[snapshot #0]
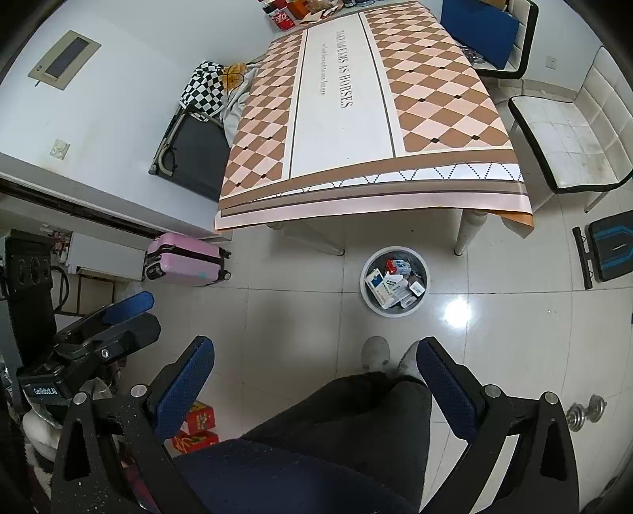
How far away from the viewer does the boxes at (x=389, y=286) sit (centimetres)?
88 centimeters

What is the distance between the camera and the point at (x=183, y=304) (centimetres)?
168 centimeters

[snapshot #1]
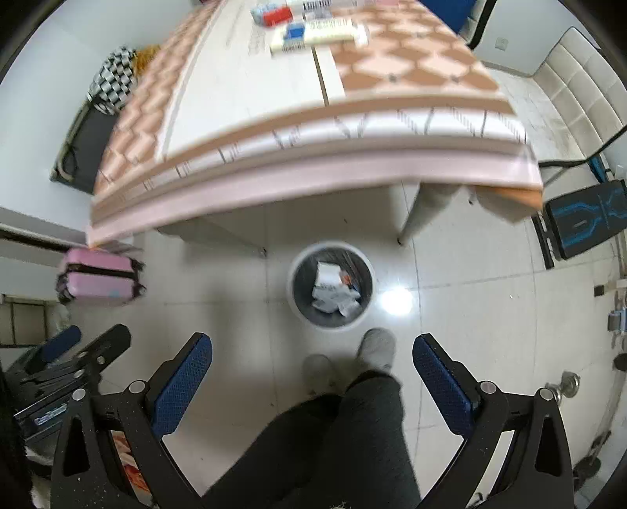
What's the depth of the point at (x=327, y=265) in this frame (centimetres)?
72 centimeters

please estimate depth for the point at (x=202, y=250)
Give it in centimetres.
105 centimeters

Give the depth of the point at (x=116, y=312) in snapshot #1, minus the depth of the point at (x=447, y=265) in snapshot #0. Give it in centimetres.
20 centimeters

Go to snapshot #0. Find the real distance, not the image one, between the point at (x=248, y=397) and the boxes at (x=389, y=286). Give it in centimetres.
104 centimeters

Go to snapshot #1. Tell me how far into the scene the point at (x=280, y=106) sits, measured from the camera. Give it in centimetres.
23 centimeters

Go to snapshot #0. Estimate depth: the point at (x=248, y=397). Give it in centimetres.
127 centimeters

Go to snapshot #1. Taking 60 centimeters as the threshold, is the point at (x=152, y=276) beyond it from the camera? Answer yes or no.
yes

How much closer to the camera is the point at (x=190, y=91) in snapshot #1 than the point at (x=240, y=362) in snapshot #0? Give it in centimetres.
106 centimeters

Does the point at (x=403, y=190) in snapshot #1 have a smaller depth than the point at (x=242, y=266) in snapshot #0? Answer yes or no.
yes

